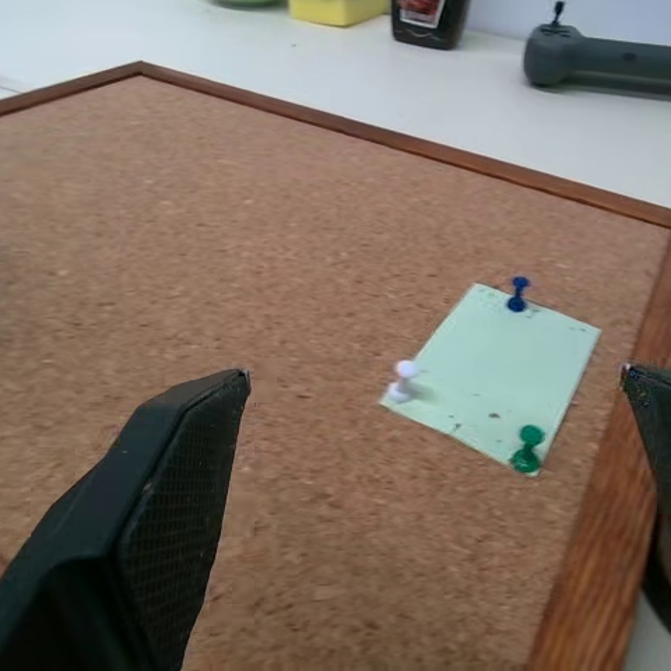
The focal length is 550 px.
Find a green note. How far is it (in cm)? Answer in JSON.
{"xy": [495, 376], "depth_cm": 17.8}
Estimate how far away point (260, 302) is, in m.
0.199
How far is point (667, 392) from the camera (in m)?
0.088
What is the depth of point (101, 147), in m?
0.288
